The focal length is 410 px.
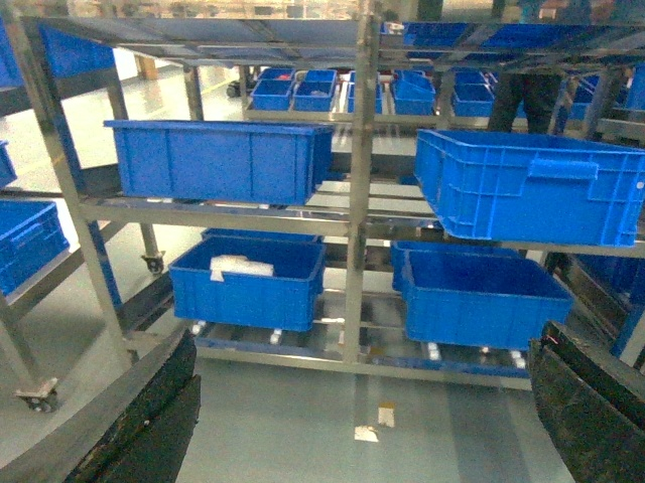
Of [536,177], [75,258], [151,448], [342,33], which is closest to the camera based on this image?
[151,448]

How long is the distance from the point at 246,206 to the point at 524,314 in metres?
0.772

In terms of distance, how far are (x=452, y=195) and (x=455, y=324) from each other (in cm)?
49.1

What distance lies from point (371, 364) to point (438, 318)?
0.227 metres

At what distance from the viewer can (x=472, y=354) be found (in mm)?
1229

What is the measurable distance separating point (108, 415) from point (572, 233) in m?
0.777

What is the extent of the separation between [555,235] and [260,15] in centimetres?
65.4

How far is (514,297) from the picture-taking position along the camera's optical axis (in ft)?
3.493

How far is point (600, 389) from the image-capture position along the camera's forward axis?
8.0cm

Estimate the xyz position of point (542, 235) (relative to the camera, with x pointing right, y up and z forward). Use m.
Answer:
(0.366, 0.028, 0.705)

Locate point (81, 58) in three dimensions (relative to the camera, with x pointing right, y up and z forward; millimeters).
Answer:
(-772, 598, 1250)

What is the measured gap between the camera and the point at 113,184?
0.991m

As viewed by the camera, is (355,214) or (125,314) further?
(125,314)

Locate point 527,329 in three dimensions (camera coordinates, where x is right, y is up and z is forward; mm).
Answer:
(529, -211, 1098)

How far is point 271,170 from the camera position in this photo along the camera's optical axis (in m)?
0.891

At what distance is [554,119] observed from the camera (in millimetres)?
1371

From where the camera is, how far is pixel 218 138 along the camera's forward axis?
877mm

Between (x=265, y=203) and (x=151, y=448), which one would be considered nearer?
(x=151, y=448)

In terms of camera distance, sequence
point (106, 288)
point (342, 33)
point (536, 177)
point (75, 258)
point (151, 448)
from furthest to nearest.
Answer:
point (75, 258), point (106, 288), point (342, 33), point (536, 177), point (151, 448)

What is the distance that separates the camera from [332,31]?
0.825 meters

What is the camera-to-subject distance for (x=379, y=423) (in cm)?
122.4

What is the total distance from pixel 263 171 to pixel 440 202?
38.4 centimetres

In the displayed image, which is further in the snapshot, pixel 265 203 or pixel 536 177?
pixel 265 203
